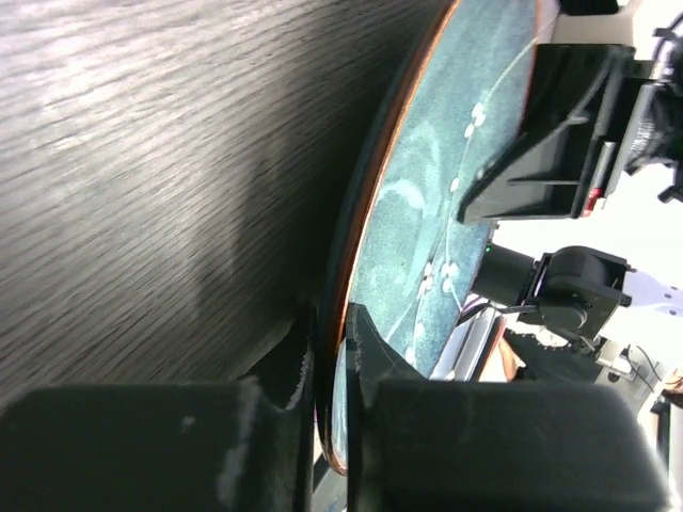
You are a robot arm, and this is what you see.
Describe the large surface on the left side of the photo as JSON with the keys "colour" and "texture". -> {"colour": "grey", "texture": "wood-like grain"}
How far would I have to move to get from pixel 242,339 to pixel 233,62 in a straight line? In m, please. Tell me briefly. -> ~0.074 m
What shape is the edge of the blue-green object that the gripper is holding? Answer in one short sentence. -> Its edge is curved and rounded.
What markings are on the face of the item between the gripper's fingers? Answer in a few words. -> Small white blossoms on thin stems
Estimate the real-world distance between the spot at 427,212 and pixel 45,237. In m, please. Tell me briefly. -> About 0.159 m, straight-line.
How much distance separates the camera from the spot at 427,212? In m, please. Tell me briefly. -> 0.195 m.
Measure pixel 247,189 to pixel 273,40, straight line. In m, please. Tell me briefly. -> About 0.032 m, straight-line.
